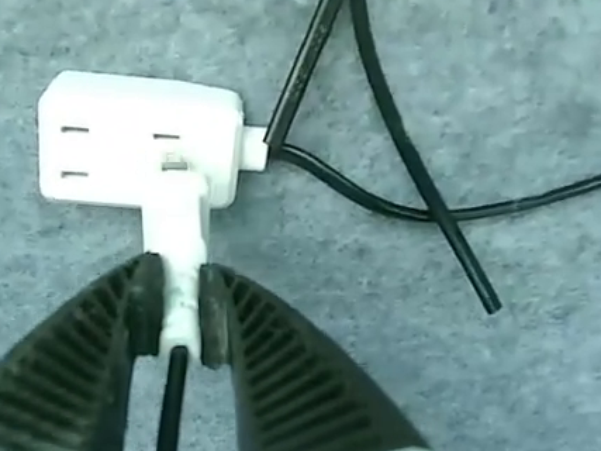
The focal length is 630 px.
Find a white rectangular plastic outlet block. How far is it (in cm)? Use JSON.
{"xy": [110, 130], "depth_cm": 15.5}
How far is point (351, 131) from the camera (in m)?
0.169
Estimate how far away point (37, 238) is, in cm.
18.5
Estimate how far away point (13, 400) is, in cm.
8.8
